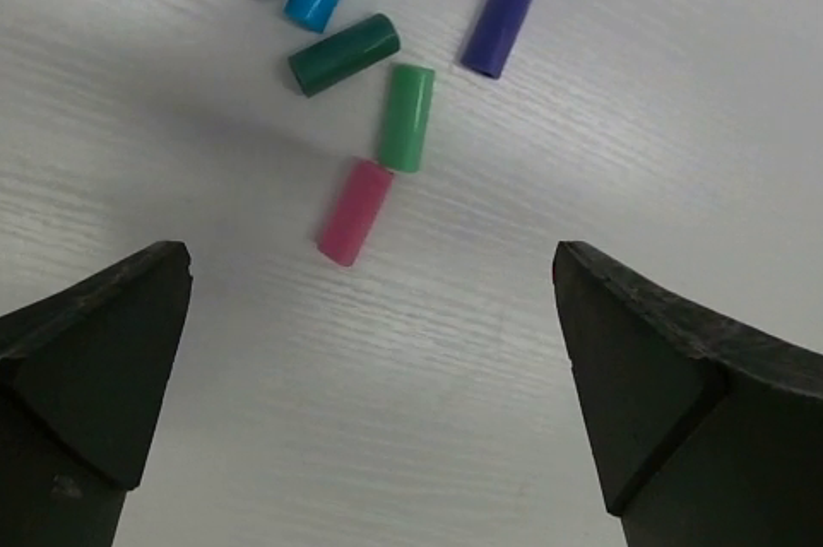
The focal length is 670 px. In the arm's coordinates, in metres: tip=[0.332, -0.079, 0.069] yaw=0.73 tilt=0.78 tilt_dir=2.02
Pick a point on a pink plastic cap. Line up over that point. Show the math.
Pink plastic cap: pixel (360, 204)
Where the gripper would land: (331, 211)
Gap right in the image ≈ 0.008 m
Gap up in the image ≈ 0.003 m
Image right, in the arm's axes = (cos(yaw), sin(yaw)) = (cos(0.73), sin(0.73)) = (0.745, 0.667)
Image up, in the arm's axes = (-sin(yaw), cos(yaw)) = (-0.667, 0.745)
Move = gap right * image right + gap up * image up = 0.008 * (0.745, 0.667) + 0.003 * (-0.667, 0.745) = (0.004, 0.008) m
New position = tip + move = (0.332, -0.079) + (0.004, 0.008) = (0.336, -0.071) m
Length of the move = sqrt(0.004^2 + 0.008^2) = 0.009 m
Already lined up (within 0.02 m)? 0.009 < 0.02, so yes
